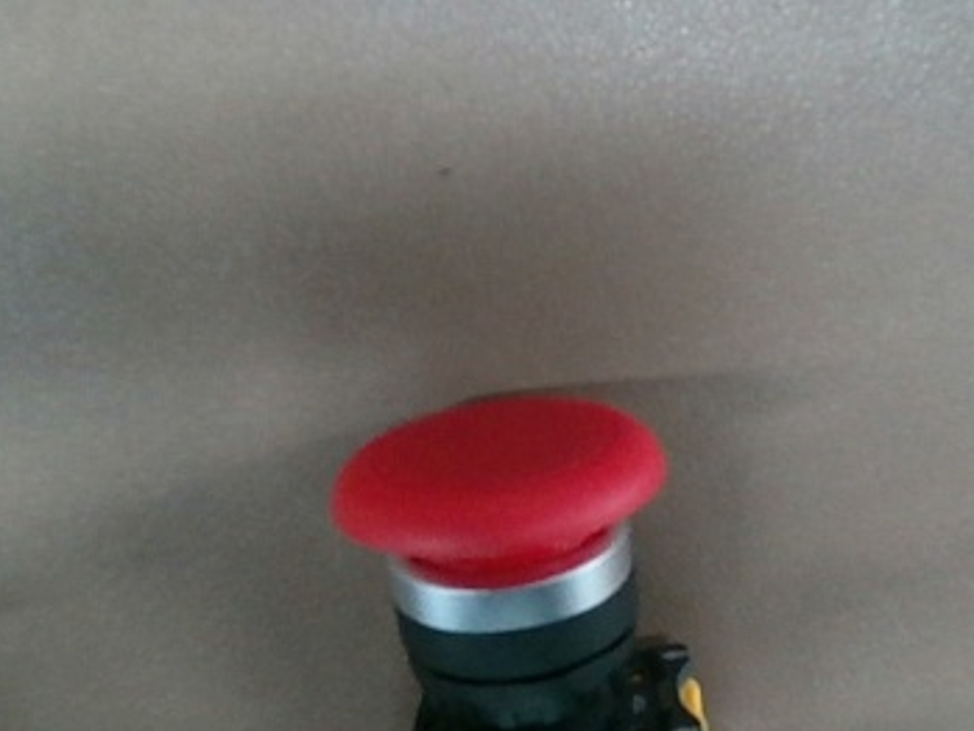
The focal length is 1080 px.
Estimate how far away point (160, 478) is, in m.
0.140
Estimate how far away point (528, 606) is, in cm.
12.1
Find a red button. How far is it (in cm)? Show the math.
Pixel: (506, 489)
Edge pixels: (336, 492), (657, 492)
Apparent size = 657 - 336 = 321 px
Actual size: about 3.7 cm
Depth = focal length * actual size / apparent size = 1080 * 3.7 / 321 = 12.4 cm
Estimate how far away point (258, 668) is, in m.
0.149
